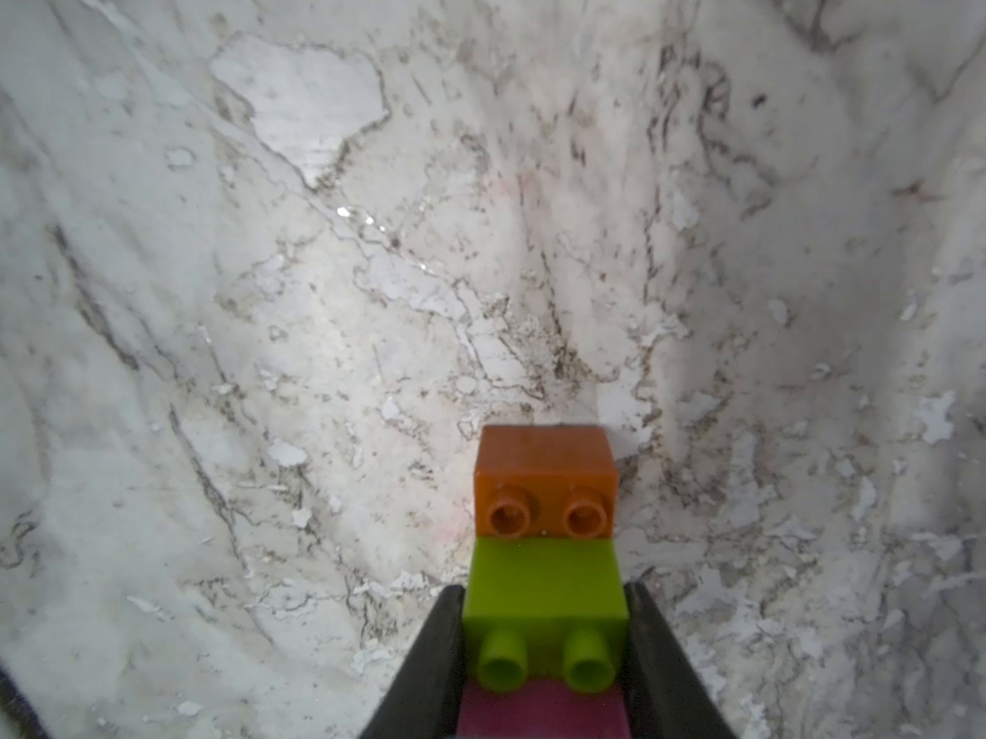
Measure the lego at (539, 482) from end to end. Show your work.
Actual span ~ 3.1 cm
Opposite edges: (474, 482), (617, 482)
Span in pixels = 617 - 474 = 143 px
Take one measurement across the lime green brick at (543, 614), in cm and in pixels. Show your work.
Actual span ~ 3.1 cm
Opposite edges: (462, 614), (628, 616)
Span in pixels = sqrt((628 - 462)**2 + (616 - 614)**2) = 166 px
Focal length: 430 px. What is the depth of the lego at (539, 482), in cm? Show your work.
Depth = focal length * actual span / span in pixels = 430 * 3.1 / 143 = 9.3 cm
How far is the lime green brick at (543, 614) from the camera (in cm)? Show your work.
Depth = focal length * actual span / span in pixels = 430 * 3.1 / 166 = 8.0 cm
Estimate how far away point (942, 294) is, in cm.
10.5
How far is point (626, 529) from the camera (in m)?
0.125
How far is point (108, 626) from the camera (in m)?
0.127
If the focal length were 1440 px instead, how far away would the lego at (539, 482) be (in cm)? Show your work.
Depth = focal length * actual span / span in pixels = 1440 * 3.1 / 143 = 31.2 cm
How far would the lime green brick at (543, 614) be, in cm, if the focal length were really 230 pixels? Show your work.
Depth = focal length * actual span / span in pixels = 230 * 3.1 / 166 = 4.3 cm
